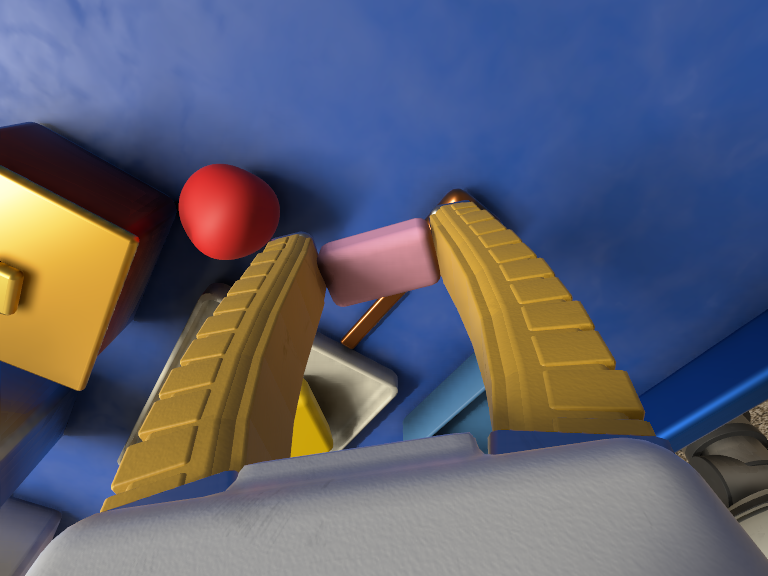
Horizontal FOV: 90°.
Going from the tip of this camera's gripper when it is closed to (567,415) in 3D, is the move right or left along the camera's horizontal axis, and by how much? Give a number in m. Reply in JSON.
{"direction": "right", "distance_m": 0.034}

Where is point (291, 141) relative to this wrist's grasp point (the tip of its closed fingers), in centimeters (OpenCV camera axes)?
(-5.6, -7.9, 7.9)

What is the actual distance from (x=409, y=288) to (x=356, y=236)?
0.105 ft

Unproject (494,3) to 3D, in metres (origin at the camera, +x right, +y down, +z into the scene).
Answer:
(0.060, -0.155, 0.208)

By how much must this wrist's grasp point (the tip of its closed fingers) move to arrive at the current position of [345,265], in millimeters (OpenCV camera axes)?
(-12, 6, -9)

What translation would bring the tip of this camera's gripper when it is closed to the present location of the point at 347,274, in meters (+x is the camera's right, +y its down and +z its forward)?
(-0.012, 0.010, -0.007)

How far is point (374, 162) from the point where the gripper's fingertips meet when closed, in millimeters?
108

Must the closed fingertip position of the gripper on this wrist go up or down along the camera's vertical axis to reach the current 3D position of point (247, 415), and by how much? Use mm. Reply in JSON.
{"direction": "down", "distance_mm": 42}

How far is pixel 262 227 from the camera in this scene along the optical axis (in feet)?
0.754

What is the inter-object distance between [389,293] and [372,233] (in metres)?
0.027

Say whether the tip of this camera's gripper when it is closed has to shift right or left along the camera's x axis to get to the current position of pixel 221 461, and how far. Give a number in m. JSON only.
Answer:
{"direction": "left", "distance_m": 0.026}

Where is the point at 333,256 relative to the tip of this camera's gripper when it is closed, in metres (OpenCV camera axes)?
(-0.017, 0.003, -0.010)

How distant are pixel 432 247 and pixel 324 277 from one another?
0.155 ft

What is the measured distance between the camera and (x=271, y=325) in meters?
0.108

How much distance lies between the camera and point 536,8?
20.9 cm

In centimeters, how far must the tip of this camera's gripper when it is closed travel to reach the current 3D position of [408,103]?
11.9

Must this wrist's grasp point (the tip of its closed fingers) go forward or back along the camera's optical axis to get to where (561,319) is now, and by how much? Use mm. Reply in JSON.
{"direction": "back", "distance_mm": 85}

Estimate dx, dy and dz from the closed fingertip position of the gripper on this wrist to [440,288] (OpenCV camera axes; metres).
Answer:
(0.048, 0.016, 0.135)

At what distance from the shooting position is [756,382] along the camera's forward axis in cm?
29.1

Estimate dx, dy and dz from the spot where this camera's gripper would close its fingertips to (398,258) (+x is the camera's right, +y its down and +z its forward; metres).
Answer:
(0.009, 0.004, -0.012)
